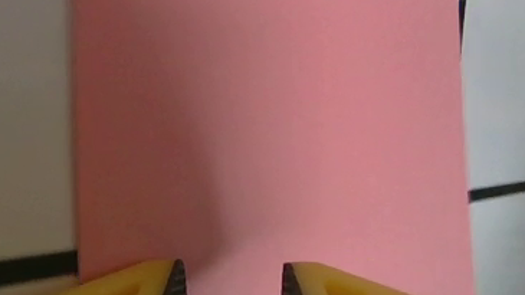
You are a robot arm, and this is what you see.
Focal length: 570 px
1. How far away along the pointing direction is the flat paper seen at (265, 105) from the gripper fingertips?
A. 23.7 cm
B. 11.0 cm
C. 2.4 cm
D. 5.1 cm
C
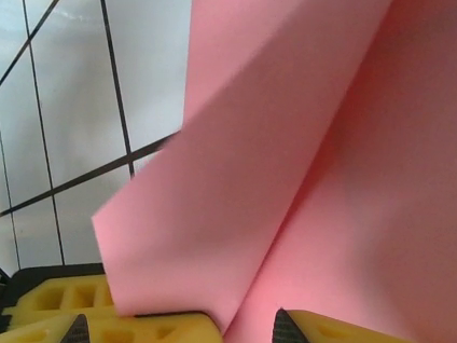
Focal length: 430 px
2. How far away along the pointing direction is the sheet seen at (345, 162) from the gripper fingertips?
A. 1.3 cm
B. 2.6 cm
B
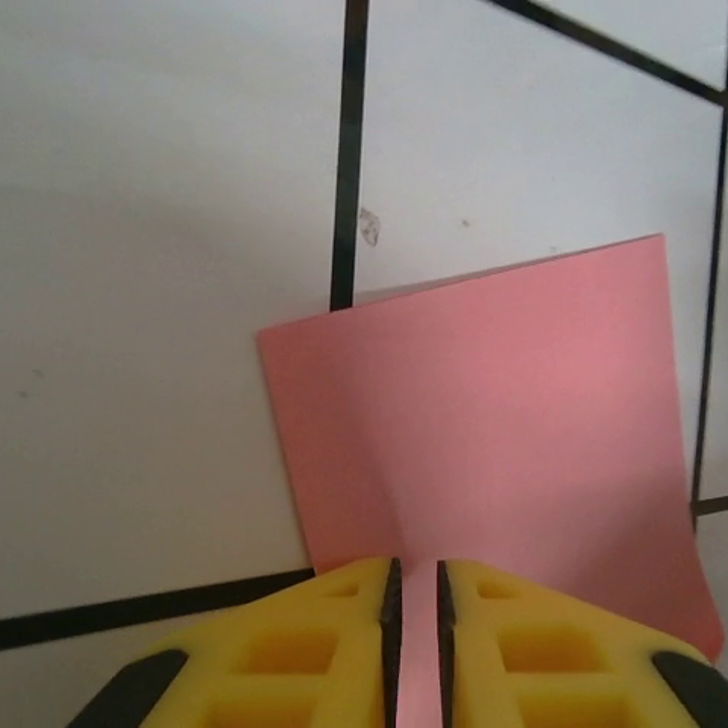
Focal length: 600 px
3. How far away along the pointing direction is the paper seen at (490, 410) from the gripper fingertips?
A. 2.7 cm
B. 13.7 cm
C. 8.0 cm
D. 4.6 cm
A
